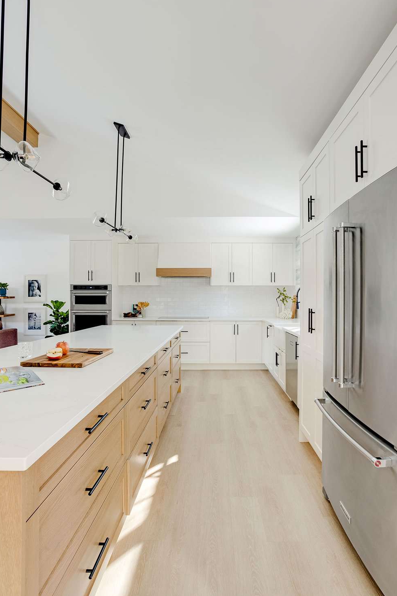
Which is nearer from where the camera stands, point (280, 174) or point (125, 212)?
point (280, 174)

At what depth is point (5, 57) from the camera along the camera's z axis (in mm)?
2936

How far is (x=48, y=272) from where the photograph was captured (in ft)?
24.2

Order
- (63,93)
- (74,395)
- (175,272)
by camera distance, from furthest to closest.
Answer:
(175,272) > (63,93) > (74,395)

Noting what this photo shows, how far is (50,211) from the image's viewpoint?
4.81 metres

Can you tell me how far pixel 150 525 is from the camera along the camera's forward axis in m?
1.80

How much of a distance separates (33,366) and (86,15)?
7.14 ft

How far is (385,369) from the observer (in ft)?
4.35

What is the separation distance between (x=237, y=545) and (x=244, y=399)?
2460 millimetres

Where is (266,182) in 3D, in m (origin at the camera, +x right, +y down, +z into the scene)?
(0.76, -1.30, 3.82)

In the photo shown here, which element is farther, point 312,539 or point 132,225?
point 132,225

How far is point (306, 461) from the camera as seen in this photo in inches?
99.6

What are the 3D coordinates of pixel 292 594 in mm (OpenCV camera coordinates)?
(386, 1215, 1379)

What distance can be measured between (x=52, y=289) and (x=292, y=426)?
5958 mm

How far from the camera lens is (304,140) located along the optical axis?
2.75 meters

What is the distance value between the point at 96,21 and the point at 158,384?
2538mm

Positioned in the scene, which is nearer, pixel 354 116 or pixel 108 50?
pixel 354 116

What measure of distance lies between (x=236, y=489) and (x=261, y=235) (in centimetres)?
428

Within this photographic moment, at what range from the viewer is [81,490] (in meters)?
1.13

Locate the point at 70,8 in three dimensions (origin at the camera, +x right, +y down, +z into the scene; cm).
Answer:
(-80, -182, 214)

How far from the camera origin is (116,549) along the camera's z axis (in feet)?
5.35

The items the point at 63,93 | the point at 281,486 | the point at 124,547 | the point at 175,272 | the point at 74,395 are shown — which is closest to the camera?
the point at 74,395

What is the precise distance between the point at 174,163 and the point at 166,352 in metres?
2.66
